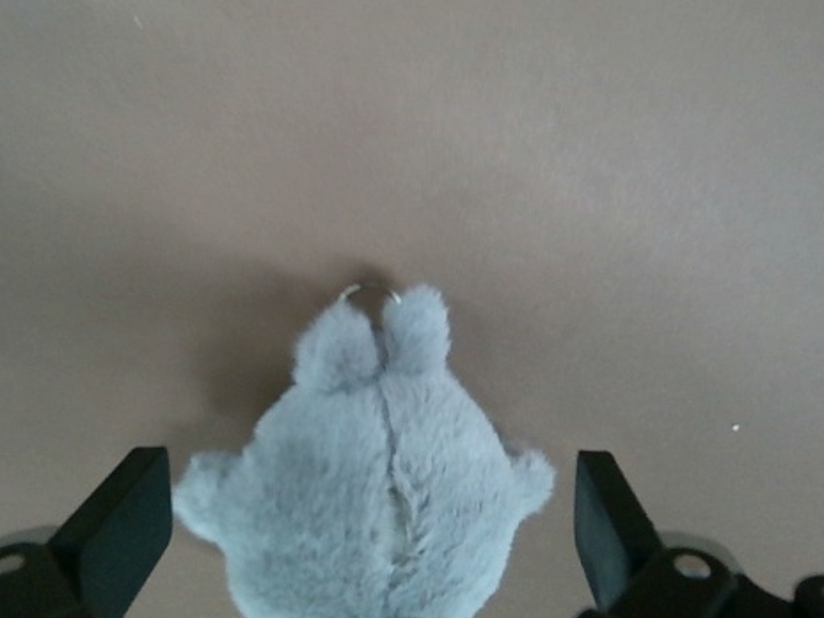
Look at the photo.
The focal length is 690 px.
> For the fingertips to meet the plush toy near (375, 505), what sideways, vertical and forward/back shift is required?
0.001 m right, 0.005 m down and 0.002 m forward
